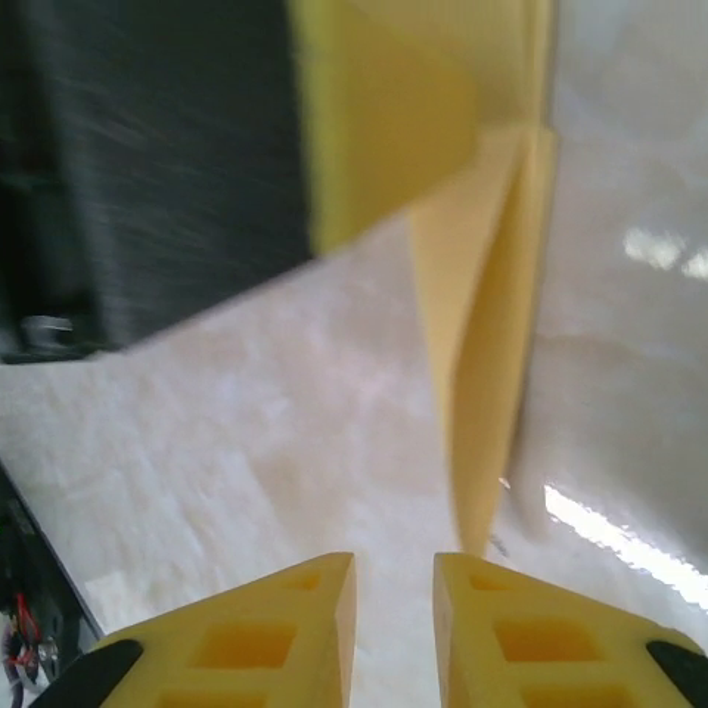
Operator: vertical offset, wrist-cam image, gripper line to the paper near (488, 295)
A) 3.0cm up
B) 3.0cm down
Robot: A) 3.0cm up
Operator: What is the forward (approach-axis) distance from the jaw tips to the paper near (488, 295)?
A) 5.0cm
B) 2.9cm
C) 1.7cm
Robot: A) 5.0cm
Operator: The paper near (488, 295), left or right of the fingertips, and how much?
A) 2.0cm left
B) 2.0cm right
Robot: B) 2.0cm right
